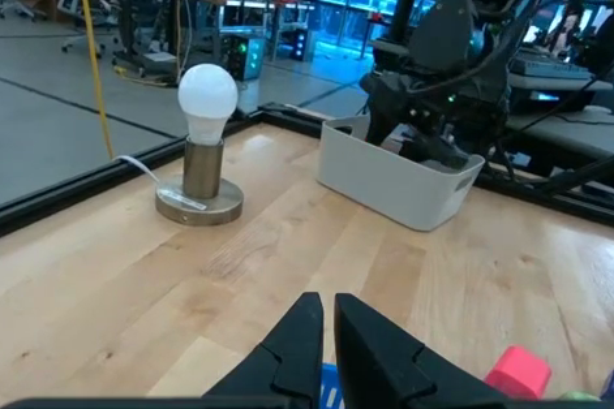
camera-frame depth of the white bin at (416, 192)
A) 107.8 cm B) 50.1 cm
B) 50.1 cm
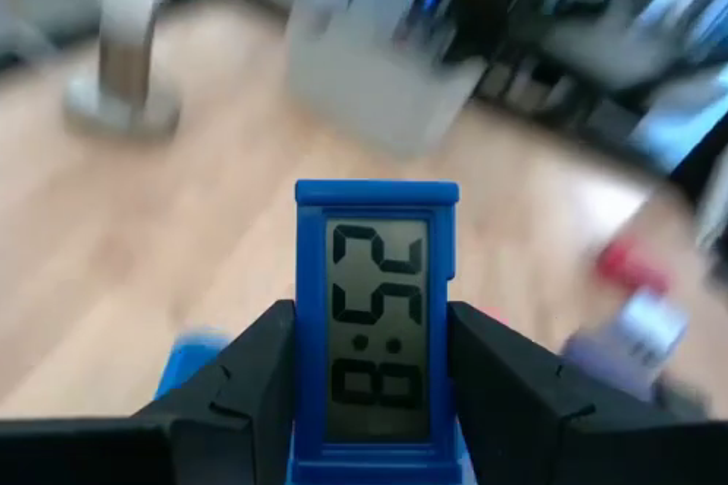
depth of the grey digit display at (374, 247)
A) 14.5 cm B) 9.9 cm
B) 9.9 cm
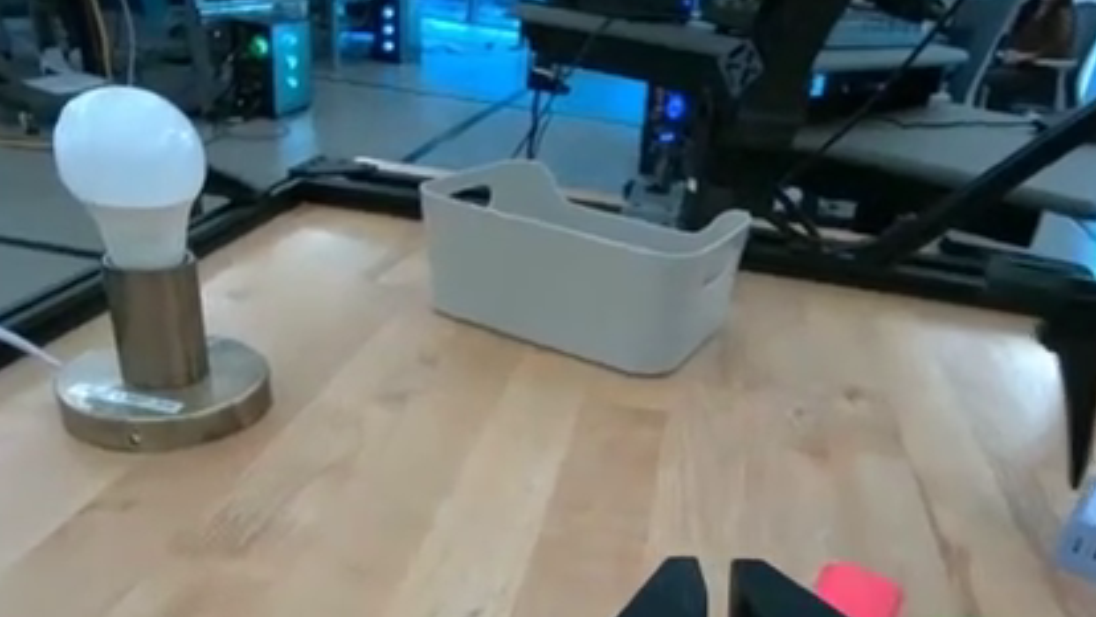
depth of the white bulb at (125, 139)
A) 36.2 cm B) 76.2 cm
A) 36.2 cm
